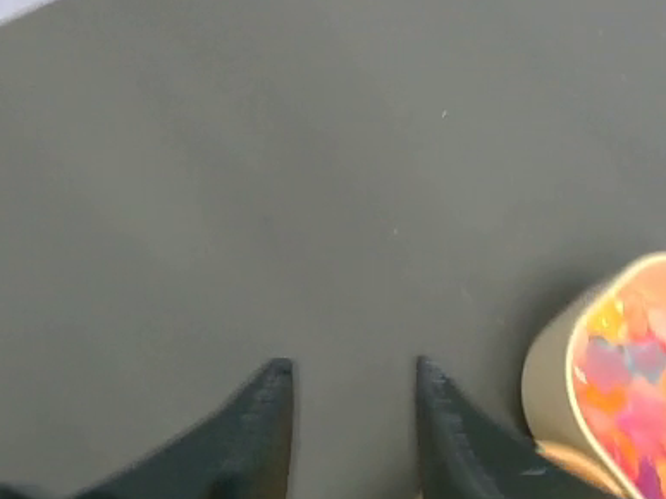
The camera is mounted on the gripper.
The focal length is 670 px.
Operator: camera distance: point <370, 171> less than point <203, 308>? Answer yes or no.
Robot: no
Operator: camera distance: point <350, 417> less than point <255, 23>? Answer yes or no.
Robot: yes
Operator: From this vantage point, how far off is point <360, 224>? Use a full sentence.
Robot: Seen from the camera, point <360, 224> lies at a depth of 28.7 cm.
Operator: Taking depth into account, what's the distance between point <360, 224> and point <625, 327>? Use a full sentence.
Robot: Between point <360, 224> and point <625, 327>, the distance is 12.5 cm.
